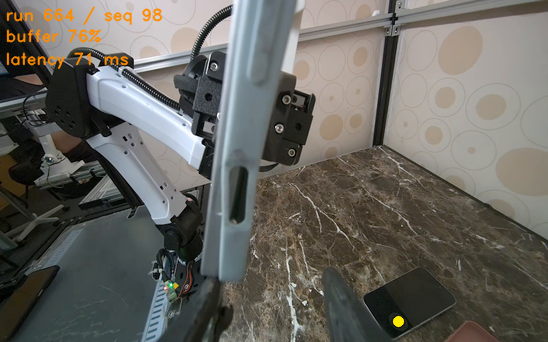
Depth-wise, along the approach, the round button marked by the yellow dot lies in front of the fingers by 11.7cm.
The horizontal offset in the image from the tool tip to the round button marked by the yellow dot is 21.4cm to the right.
